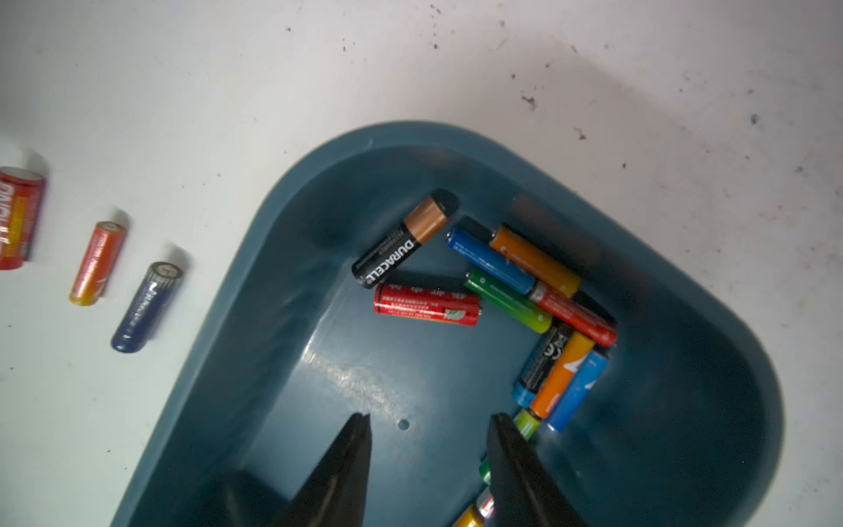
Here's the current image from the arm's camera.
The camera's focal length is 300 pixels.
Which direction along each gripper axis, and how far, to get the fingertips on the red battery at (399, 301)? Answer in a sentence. Travel 1.1 centimetres to the left, 1.2 centimetres up and 5.2 centimetres forward.
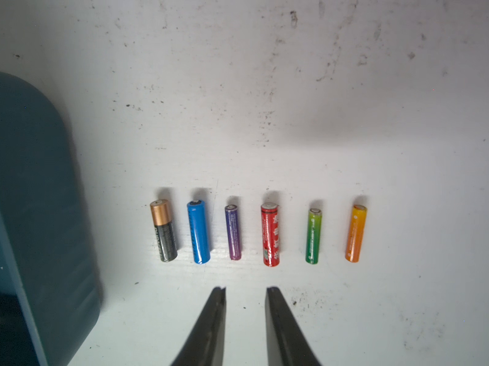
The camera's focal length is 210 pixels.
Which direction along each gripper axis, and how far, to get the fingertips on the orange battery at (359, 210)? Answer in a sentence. Travel 8.9 centimetres to the right, 0.1 centimetres up and 6.8 centimetres forward.
